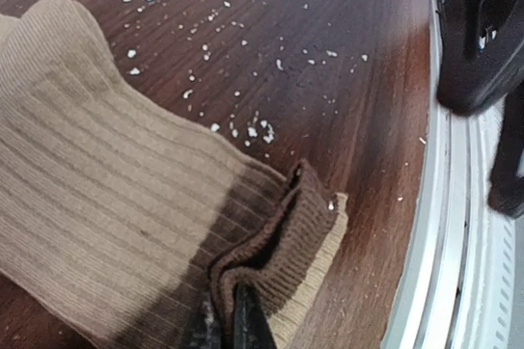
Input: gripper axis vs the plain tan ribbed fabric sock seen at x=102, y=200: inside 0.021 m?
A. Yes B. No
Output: B.
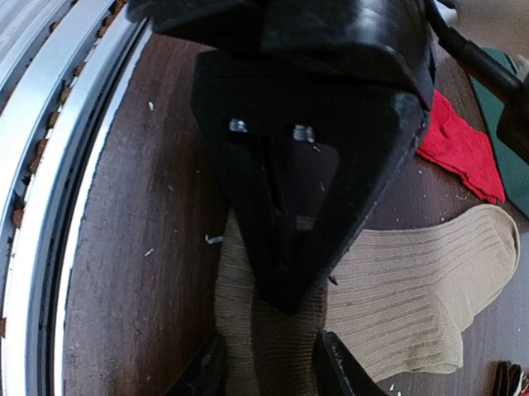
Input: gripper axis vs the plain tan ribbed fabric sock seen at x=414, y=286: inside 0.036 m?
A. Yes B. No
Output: B.
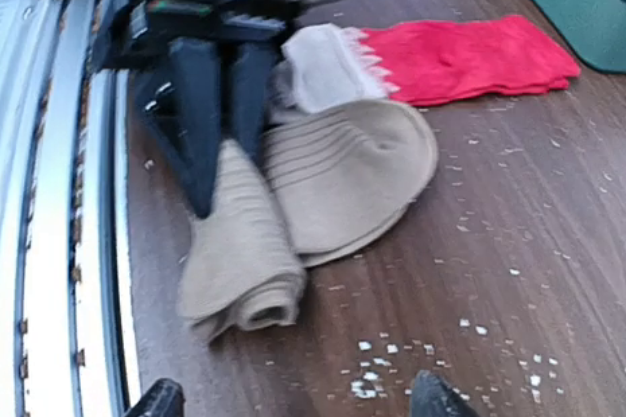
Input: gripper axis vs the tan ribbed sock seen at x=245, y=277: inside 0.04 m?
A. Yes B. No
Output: A.
